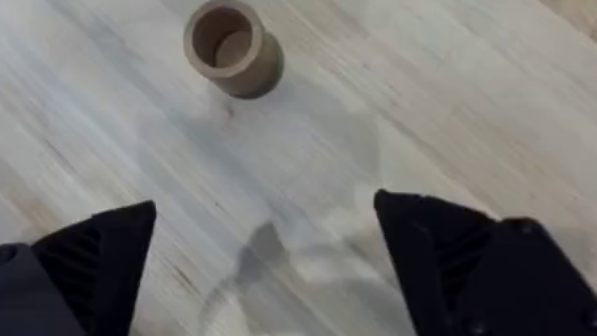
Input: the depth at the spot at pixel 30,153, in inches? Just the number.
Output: 15.9
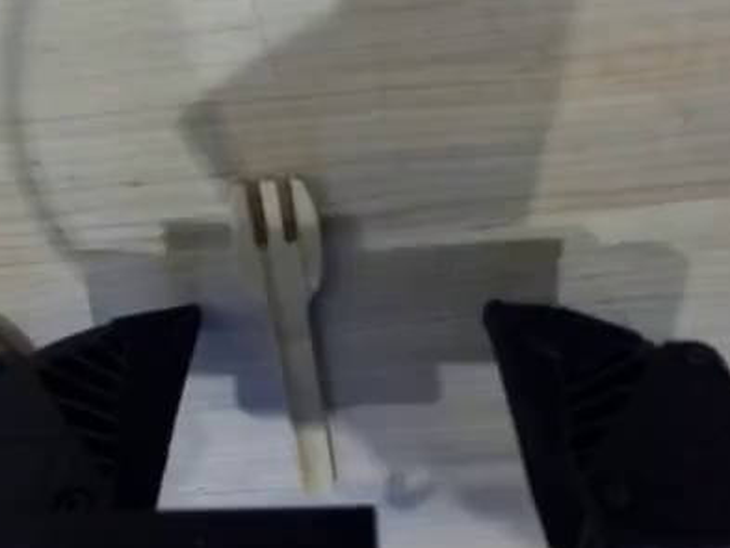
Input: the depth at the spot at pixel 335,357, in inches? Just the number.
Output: 8.4
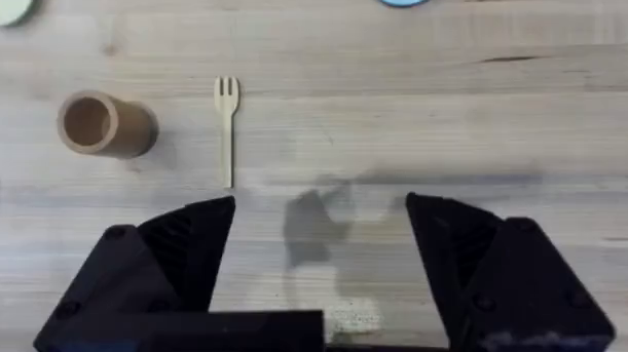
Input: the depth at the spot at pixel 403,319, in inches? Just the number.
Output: 14.1
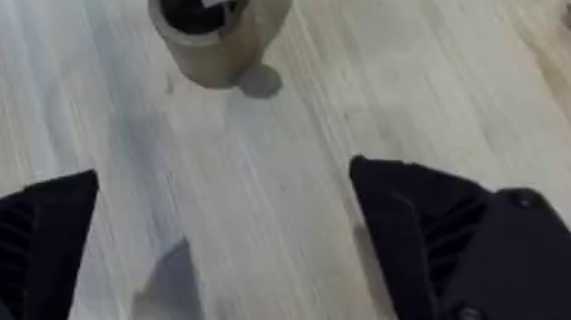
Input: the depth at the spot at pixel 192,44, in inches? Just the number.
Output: 11.5
